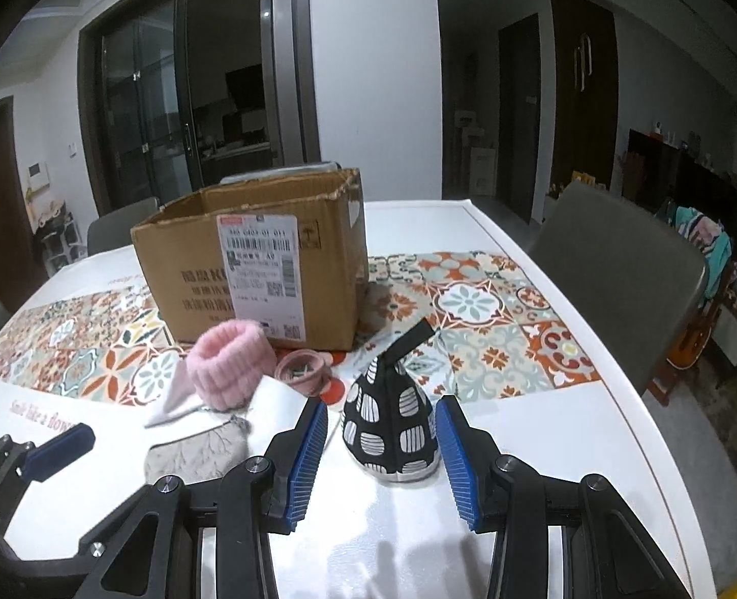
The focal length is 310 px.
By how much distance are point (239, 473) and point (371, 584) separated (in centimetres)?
13.7

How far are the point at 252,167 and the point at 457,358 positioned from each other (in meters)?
3.559

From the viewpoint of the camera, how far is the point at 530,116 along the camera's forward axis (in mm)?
2252

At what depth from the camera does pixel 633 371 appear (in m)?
0.261

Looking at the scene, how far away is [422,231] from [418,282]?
0.618 ft

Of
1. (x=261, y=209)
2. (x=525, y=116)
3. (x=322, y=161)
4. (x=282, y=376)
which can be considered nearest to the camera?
(x=261, y=209)

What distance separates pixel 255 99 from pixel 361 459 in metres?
3.866

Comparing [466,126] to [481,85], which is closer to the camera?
[481,85]

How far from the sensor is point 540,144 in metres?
2.158

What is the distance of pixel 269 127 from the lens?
1.524 metres

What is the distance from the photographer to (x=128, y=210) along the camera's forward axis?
759 mm

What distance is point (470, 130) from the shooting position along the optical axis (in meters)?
3.120

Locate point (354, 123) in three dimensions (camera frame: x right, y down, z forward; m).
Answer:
(-0.074, -0.825, 1.306)

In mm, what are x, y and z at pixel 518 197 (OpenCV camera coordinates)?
(1514, -1069, 2835)

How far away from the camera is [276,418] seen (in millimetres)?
227

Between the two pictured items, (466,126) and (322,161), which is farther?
(466,126)

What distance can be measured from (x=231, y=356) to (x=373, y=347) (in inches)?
5.43

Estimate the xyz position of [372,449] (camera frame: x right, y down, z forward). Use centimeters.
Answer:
(0.2, 9.4, 18.2)

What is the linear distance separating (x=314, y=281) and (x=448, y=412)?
7.06 inches

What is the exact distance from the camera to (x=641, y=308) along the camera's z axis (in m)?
0.273

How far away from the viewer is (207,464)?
18.6cm

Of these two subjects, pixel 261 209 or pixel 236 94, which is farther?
pixel 236 94

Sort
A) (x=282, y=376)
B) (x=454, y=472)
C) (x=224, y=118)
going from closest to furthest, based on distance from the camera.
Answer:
(x=454, y=472) < (x=282, y=376) < (x=224, y=118)
